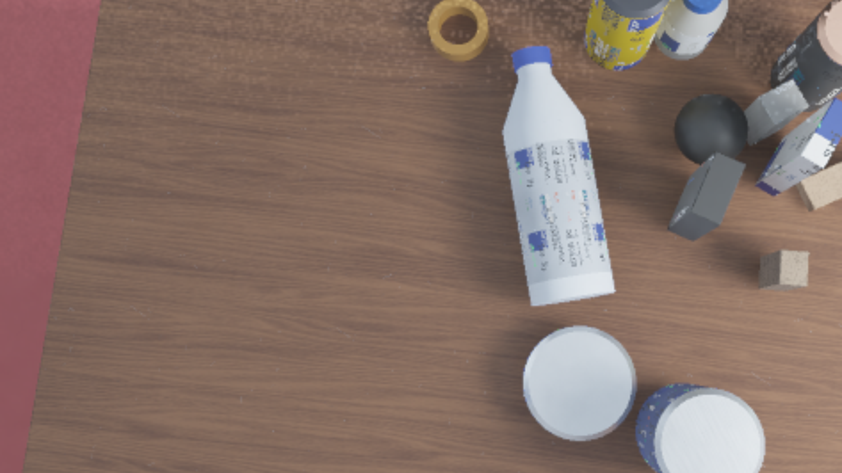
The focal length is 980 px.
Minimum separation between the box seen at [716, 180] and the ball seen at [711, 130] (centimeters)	0.6
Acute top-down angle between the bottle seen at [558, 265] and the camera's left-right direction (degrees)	81
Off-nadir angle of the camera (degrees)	8
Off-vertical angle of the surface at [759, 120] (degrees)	0
